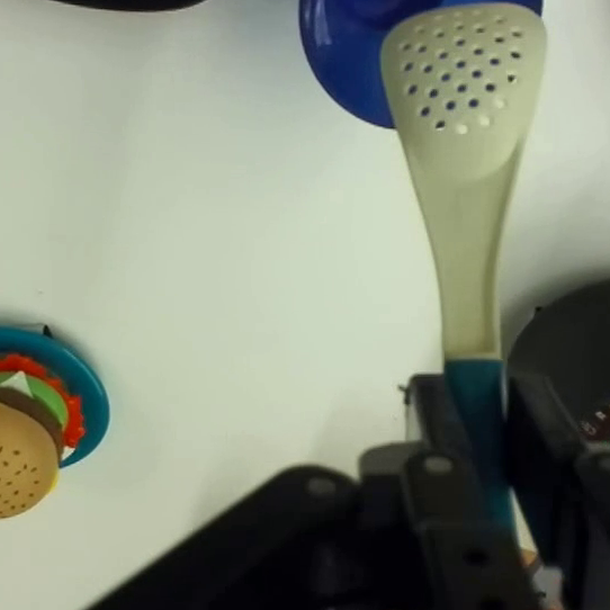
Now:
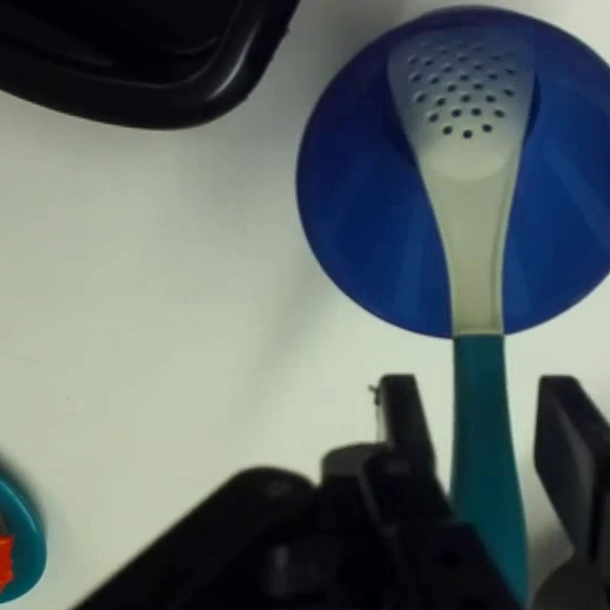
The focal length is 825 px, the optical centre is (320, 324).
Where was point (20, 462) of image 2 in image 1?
[77, 332]
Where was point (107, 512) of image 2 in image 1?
[154, 364]
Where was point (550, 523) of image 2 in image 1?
[513, 299]
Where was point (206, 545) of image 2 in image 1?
on the gripper
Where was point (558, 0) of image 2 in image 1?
out of view
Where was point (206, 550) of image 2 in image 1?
on the gripper
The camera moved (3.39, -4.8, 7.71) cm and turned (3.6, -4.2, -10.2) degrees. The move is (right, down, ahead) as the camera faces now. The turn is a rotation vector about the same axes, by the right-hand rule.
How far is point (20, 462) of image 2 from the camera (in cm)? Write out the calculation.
In image 1: (77, 332)
Lens distortion: small
With the camera's turn undone = (77, 332) rotated by (-3.6, 4.2, 10.2) degrees = (139, 346)
Parallax in x = 139 - 20 = 119 px
Pixels from centre = 139 - 320 = -181 px
Depth = (focal length · move right - pixels from centre · move ahead) / parallax = (825 · 3.39 - (-181) · 7.71) / 119 = (2796.75 - (-1395.51)) / 119 = 4192.26 / 119 = 35.2 cm
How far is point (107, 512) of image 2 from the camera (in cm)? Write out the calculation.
In image 1: (154, 364)
Lens distortion: small
With the camera's turn undone = (154, 364) rotated by (-3.6, 4.2, 10.2) degrees = (206, 391)
Parallax in y = 391 - 512 = -121 px
Pixels from centre = 391 - 324 = 67 px
Depth = (focal length · move down - pixels from centre · move ahead) / parallax = (825 · (-4.8) - 67 · 7.71) / (-121) = (-3960 - 516.57) / (-121) = -4476.57 / (-121) = 37.0 cm
